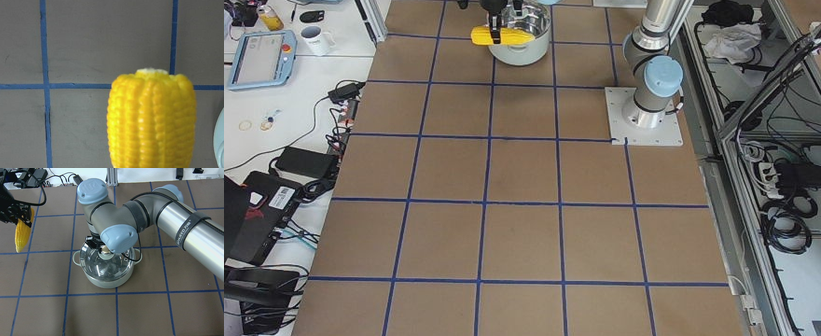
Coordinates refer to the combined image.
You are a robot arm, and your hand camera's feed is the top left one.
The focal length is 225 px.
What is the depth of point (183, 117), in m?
0.120
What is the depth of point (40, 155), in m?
0.450
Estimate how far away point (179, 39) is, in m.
0.425
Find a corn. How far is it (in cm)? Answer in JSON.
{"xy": [151, 138], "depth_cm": 11.5}
